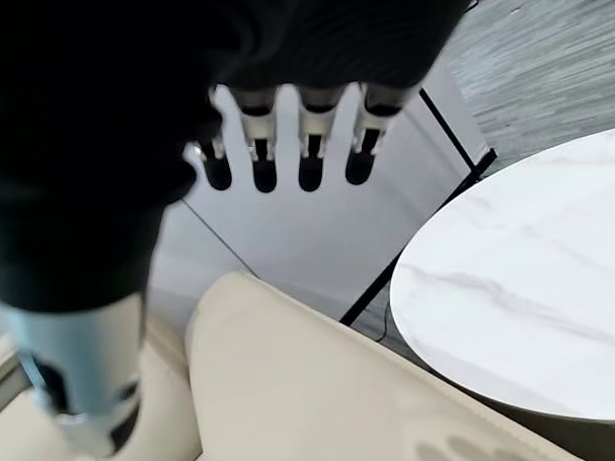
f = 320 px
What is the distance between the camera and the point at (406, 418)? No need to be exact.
Looks like 26 centimetres.

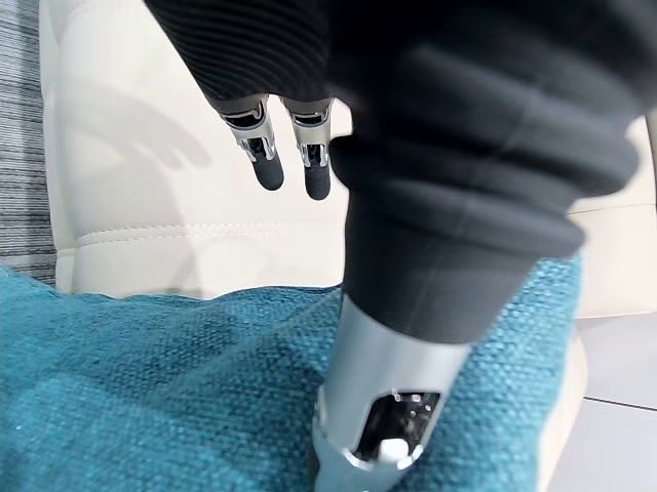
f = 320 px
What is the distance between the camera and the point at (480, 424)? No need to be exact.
Looks like 7 centimetres.

